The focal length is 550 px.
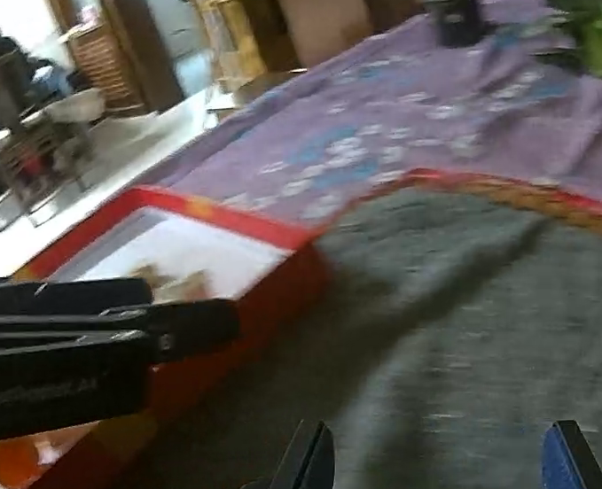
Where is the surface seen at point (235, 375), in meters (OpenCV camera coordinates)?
(-0.033, 0.063, 0.262)

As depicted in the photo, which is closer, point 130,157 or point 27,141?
point 27,141

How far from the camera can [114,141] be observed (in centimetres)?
376.5

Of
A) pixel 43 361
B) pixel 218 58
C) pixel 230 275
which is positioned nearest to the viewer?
pixel 43 361

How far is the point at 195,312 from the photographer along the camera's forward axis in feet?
0.586

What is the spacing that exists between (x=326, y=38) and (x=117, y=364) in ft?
5.931

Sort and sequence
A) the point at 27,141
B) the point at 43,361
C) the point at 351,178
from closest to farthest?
the point at 43,361 → the point at 351,178 → the point at 27,141

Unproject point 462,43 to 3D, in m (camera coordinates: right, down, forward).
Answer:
(0.170, -0.228, 0.565)

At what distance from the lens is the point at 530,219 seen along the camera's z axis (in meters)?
0.270

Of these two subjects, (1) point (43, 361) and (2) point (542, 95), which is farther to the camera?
(2) point (542, 95)

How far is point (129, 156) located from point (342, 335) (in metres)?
3.265

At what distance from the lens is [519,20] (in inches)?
22.99

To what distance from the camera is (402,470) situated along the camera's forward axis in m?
0.189

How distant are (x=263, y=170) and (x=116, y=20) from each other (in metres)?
3.708

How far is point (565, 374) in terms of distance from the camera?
0.641 feet

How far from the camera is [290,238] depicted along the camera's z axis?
1.018 ft

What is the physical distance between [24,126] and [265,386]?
320.9cm

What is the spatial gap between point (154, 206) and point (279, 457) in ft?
1.002

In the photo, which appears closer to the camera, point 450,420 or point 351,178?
point 450,420

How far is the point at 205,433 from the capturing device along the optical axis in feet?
0.785

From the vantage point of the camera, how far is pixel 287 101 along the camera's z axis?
583 mm

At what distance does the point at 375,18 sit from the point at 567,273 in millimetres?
1519

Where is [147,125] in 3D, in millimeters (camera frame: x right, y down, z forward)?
(-1113, -844, 3732)
